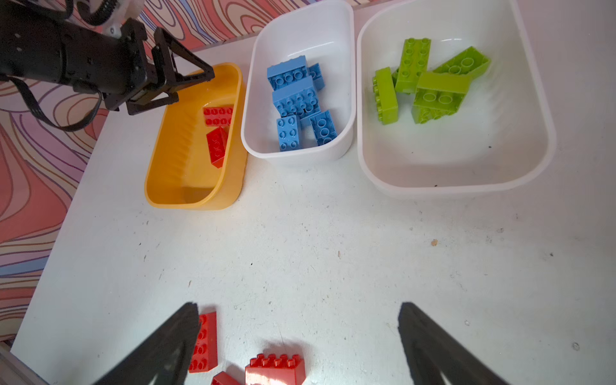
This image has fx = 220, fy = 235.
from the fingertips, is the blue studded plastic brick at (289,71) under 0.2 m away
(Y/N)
N

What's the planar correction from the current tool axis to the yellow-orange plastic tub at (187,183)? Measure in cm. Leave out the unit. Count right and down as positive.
-20.4, 8.7

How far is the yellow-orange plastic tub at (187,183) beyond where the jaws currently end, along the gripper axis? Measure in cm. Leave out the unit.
31.7

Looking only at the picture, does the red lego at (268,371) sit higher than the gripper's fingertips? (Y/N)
N

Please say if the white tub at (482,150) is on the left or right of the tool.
right

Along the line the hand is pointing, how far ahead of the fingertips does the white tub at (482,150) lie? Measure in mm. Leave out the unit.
184

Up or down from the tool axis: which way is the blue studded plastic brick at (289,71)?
up

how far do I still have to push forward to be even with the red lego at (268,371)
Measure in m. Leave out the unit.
0.069

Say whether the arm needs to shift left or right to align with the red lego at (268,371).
left

